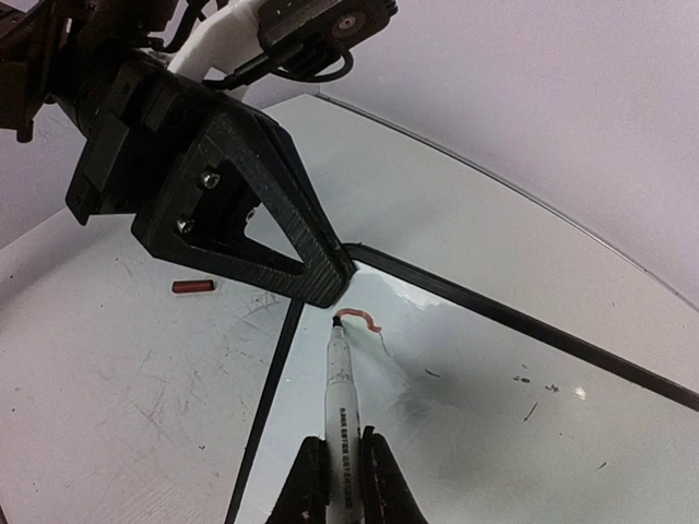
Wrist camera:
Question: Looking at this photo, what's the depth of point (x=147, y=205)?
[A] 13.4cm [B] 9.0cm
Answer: A

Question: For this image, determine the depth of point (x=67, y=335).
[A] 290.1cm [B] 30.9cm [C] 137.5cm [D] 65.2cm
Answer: B

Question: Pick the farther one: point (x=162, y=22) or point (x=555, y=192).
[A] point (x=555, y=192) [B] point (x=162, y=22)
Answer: A

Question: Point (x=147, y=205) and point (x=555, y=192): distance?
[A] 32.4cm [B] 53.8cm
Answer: B

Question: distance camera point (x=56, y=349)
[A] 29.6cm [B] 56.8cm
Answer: A

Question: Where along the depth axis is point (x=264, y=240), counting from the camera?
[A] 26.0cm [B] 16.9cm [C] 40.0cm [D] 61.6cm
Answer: C

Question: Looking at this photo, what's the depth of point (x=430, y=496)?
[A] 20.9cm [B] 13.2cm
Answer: B

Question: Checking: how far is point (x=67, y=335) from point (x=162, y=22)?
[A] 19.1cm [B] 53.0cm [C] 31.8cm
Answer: C

